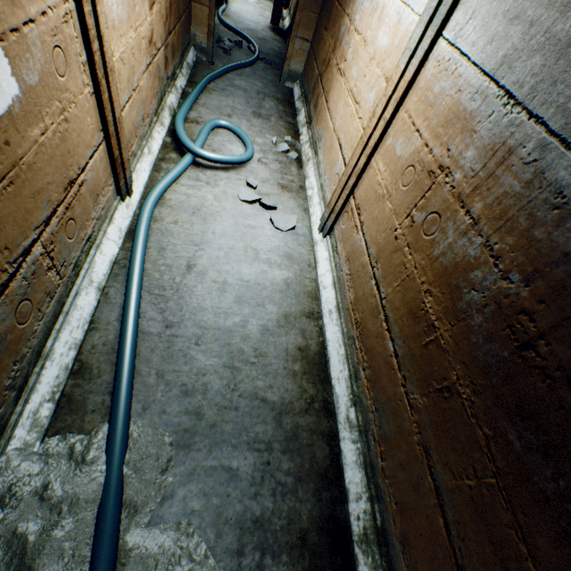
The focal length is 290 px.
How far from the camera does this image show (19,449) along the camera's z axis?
4.06 feet

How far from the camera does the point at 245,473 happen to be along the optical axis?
59.2 inches

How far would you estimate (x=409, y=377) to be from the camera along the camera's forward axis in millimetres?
1330

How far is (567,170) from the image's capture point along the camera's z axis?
82cm

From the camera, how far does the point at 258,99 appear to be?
412 cm

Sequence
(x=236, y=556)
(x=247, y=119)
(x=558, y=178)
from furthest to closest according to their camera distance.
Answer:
(x=247, y=119) → (x=236, y=556) → (x=558, y=178)

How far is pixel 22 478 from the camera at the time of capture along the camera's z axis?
1204mm

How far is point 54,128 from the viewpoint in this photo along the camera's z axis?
127 centimetres

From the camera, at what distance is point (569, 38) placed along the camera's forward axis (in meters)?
0.86

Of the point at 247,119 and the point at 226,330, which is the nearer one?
the point at 226,330

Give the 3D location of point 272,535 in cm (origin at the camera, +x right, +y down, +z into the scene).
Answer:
(-6, 122, 139)

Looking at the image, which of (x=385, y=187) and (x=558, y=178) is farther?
(x=385, y=187)

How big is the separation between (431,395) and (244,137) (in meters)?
3.16

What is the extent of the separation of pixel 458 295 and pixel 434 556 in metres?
0.99

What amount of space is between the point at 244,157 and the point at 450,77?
2058 mm

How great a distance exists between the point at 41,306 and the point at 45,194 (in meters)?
0.52

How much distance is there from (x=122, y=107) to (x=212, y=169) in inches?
38.9

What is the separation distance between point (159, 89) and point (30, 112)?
2.18 m

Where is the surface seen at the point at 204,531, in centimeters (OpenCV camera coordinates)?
(-38, 114, 133)

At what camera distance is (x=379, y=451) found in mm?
1475

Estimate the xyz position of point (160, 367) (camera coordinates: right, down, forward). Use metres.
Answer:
(-0.74, 0.48, 1.68)

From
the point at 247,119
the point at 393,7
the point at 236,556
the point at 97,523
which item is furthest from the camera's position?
the point at 247,119

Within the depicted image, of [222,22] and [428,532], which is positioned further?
[222,22]
